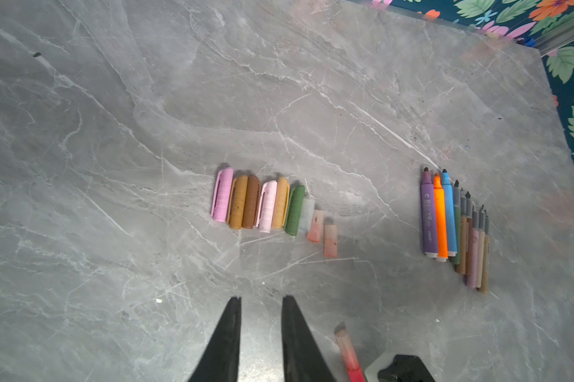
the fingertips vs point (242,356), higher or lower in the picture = higher
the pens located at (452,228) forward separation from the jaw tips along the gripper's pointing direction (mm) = 205
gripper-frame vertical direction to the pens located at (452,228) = down
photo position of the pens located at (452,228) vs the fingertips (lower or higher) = higher
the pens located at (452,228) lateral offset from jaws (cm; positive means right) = +28.2
